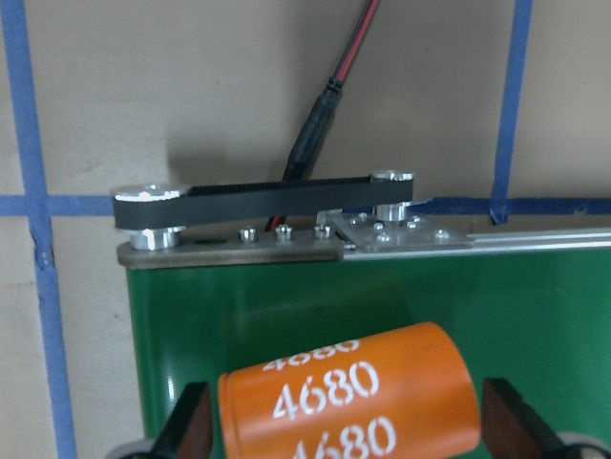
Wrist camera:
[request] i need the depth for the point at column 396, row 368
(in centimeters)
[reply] About 14.5 cm
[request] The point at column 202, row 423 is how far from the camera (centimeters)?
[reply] About 13.5 cm
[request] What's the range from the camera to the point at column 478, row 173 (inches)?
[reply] About 9.6 in
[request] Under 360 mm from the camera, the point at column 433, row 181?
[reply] Yep
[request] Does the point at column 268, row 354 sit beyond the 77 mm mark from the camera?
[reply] Yep
